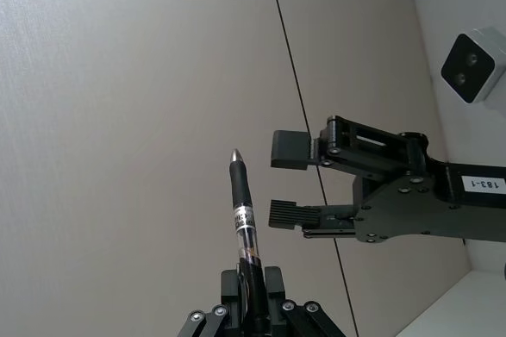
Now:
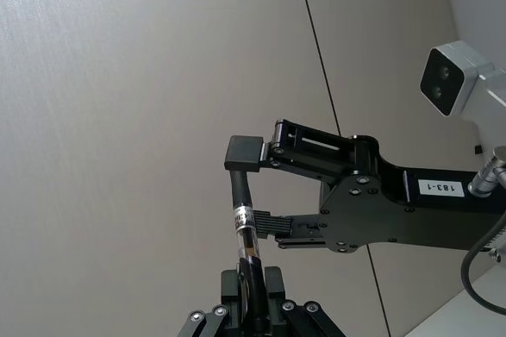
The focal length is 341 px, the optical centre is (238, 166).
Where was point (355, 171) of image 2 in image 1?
moved
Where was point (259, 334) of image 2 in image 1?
on the gripper
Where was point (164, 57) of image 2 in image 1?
[132, 63]
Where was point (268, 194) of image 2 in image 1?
hidden
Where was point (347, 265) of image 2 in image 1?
[319, 275]
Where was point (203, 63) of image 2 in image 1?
[173, 70]
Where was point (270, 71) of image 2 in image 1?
[242, 80]
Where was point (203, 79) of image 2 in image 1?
[173, 87]
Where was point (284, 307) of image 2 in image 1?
on the gripper
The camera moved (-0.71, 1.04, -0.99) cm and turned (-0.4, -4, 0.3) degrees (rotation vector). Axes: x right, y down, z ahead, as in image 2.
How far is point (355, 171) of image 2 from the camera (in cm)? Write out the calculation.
Same point in image 1: it moved, so can't triangulate
Estimated depth ≈ 16.6 cm
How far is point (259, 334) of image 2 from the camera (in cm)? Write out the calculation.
Same point in image 1: it moves with the camera, so can't triangulate
Estimated depth ≈ 15.0 cm
